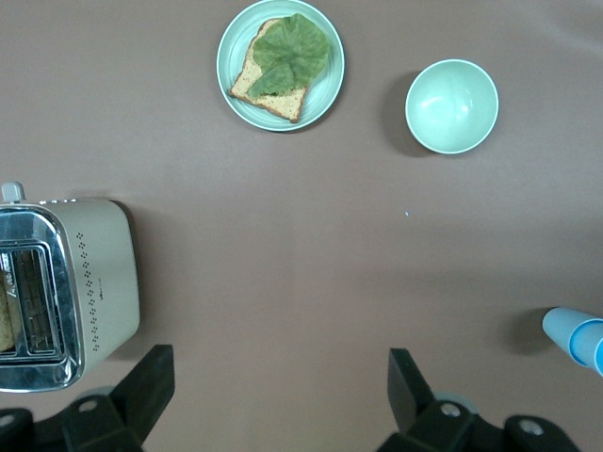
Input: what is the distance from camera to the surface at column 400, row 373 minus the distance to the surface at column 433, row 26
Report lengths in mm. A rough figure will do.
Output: -441 millimetres
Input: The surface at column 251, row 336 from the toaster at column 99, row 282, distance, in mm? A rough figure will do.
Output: 263 millimetres
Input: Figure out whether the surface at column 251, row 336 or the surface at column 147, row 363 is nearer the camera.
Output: the surface at column 147, row 363
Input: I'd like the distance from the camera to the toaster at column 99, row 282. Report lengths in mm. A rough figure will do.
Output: 519 millimetres
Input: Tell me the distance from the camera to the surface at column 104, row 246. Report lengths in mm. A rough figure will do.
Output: 536 millimetres
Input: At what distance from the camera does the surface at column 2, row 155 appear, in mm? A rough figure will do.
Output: 624 millimetres
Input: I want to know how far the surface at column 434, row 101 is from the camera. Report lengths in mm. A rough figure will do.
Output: 572 millimetres
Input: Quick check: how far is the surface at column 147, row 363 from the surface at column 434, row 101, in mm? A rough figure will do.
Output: 571 millimetres
